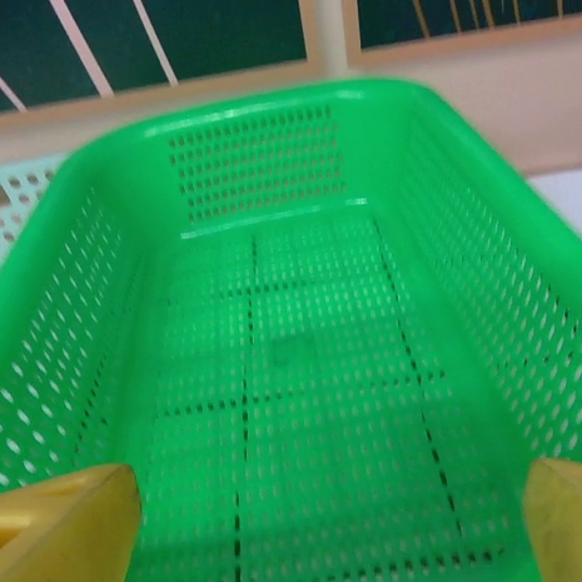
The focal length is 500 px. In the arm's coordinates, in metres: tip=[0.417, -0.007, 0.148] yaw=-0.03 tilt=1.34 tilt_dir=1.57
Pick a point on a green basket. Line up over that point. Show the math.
Green basket: pixel (297, 303)
Where the gripper would land: below the picture
Offset right in the picture ≈ -0.036 m
Offset up in the picture ≈ 0.211 m
Picture right, in the arm's axes = (cos(yaw), sin(yaw)) = (cos(-0.03), sin(-0.03)) = (1.000, -0.030)
Picture up, in the arm's axes = (-sin(yaw), cos(yaw)) = (0.030, 1.000)
Move = offset right × picture right + offset up × picture up = -0.036 × (1.000, -0.030) + 0.211 × (0.030, 1.000) = (-0.030, 0.212) m
Goal = tip + move = (0.417, -0.007) + (-0.030, 0.212) = (0.387, 0.205) m
Distance to move = √((-0.030)² + 0.212²) = 0.214 m
Lined up to begin with (within 0.02 m)? 0.214 ≥ 0.02, so no
